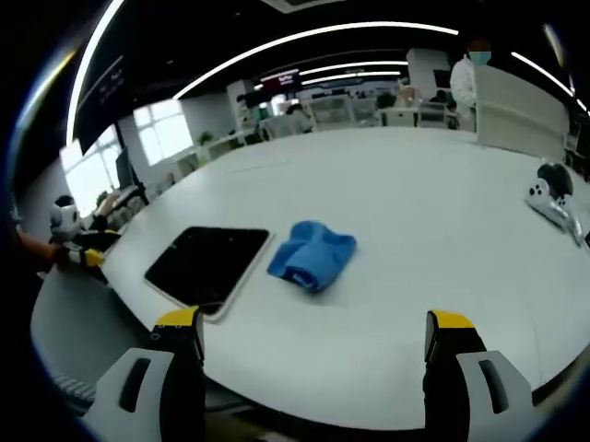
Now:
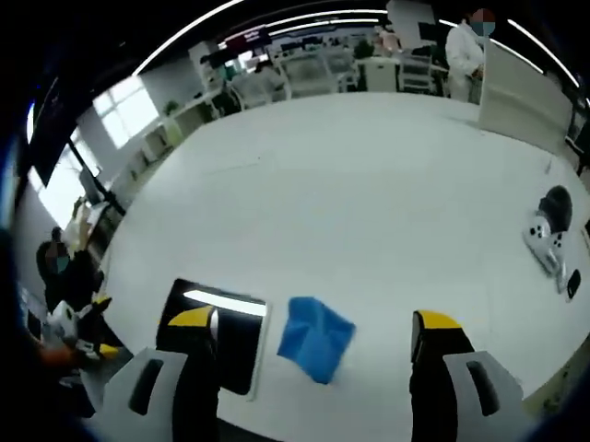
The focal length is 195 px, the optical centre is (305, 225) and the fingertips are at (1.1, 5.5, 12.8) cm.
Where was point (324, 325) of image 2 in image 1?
[322, 238]
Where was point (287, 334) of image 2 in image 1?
[281, 251]
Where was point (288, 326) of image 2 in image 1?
[285, 242]
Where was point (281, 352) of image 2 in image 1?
[271, 268]
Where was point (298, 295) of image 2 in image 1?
[300, 221]
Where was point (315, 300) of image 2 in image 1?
[316, 222]
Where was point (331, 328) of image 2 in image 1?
[330, 242]
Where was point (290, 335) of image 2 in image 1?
[284, 251]
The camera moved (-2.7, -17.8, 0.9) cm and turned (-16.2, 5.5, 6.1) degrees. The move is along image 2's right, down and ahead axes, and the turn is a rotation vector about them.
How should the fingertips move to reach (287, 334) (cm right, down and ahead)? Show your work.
Match in image 1: (281, 251)
Lens distortion: too large to triangulate
Depth by eye ≈ 22.4 cm
Right of the camera ≈ -2.4 cm
Down from the camera ≈ 14.3 cm
From the fingertips = (right, down, depth) - fingertips = (-2.4, 14.3, 22.4) - (1.1, 5.5, 12.8) = (-3.5, 8.8, 9.6) cm
Between the fingers? no
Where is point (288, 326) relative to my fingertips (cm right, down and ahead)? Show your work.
Match in image 1: (285, 242)
Lens distortion: too large to triangulate
Depth by eye ≈ 23.2 cm
Right of the camera ≈ -2.3 cm
Down from the camera ≈ 13.4 cm
From the fingertips = (right, down, depth) - fingertips = (-2.3, 13.4, 23.2) - (1.1, 5.5, 12.8) = (-3.4, 7.9, 10.4) cm
Between the fingers? no
